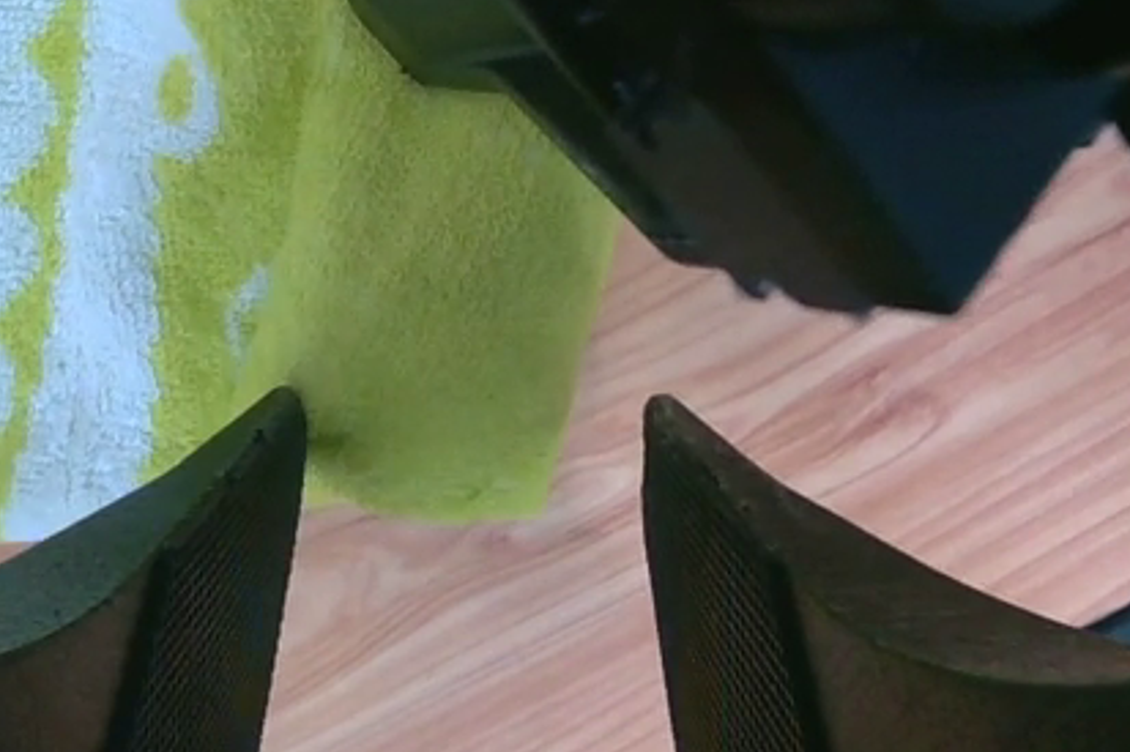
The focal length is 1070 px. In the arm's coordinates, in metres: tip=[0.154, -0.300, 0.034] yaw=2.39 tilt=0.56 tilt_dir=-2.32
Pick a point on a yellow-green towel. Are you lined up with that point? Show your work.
Yellow-green towel: pixel (6, 149)
Spot straight below the gripper: (470, 416)
Gap right in the picture ~ -0.064 m
Gap up in the picture ~ 0.038 m
Picture right, in the arm's axes = (cos(yaw), sin(yaw)) = (cos(2.39), sin(2.39)) = (-0.731, 0.683)
Picture up, in the arm's axes = (-sin(yaw), cos(yaw)) = (-0.683, -0.731)
Move = gap right * picture right + gap up * picture up = -0.064 * (-0.731, 0.683) + 0.038 * (-0.683, -0.731) = (0.021, -0.071) m
Goal = tip + move = (0.154, -0.300) + (0.021, -0.071) = (0.175, -0.371) m
Length of the move = sqrt(0.021**2 + (-0.071)**2) = 0.074 m
Lined up (within 0.02 m)? 0.074 >= 0.02, so no
